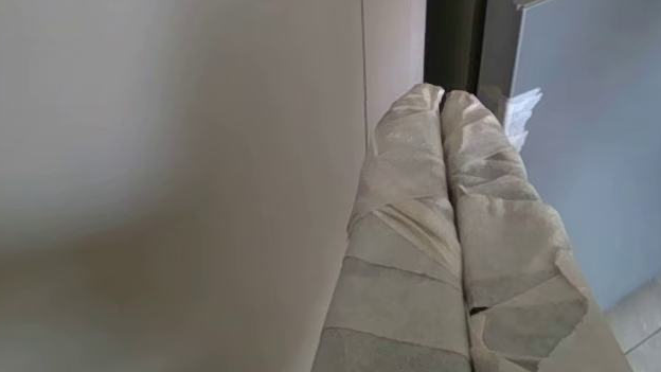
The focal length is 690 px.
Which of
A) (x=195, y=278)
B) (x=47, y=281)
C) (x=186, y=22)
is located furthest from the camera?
(x=195, y=278)

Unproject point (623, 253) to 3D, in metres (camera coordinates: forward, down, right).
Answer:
(1.019, 0.102, 0.439)

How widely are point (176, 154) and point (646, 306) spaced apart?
974 mm

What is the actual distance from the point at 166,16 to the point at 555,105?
372mm

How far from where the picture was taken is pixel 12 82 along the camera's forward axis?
436 millimetres

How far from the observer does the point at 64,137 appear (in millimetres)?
481

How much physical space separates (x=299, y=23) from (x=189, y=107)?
0.104 metres

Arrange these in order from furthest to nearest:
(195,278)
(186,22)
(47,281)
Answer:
(195,278) > (47,281) > (186,22)

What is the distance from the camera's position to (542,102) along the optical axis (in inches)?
24.87

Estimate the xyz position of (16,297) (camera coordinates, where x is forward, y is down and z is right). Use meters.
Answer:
(0.548, 0.084, -0.239)

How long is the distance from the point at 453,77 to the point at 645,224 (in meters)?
0.512

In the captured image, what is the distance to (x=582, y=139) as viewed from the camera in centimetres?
71.7

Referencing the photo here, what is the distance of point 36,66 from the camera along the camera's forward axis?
43.7cm

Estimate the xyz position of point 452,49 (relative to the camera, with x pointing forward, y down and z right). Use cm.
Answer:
(62.7, -12.6, 11.2)

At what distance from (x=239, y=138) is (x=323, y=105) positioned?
0.080 meters

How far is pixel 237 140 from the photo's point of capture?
0.571 meters

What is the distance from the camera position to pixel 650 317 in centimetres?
118.5

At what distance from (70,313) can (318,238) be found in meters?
0.245

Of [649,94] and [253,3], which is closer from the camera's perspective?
[253,3]

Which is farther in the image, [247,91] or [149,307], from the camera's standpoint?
[149,307]

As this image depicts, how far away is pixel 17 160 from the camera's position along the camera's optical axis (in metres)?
0.474

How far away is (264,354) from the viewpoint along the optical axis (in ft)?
2.640
